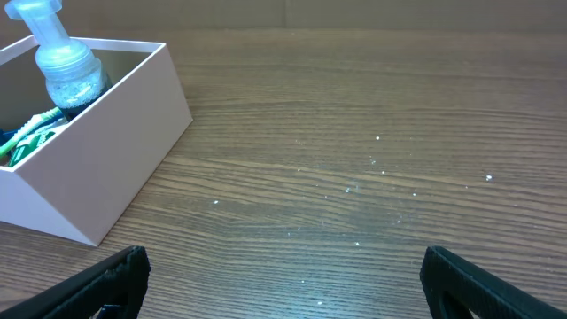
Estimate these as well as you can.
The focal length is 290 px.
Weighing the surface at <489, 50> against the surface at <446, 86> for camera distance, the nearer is the surface at <446, 86>.
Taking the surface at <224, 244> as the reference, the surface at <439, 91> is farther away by fourteen centimetres.
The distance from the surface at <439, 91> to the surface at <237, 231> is thirty-three centimetres.
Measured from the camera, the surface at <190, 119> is thirty-seven centimetres away.
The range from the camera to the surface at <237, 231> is twenty-six centimetres.
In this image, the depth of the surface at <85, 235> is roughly twenty-four centimetres.
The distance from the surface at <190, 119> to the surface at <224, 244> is eighteen centimetres.
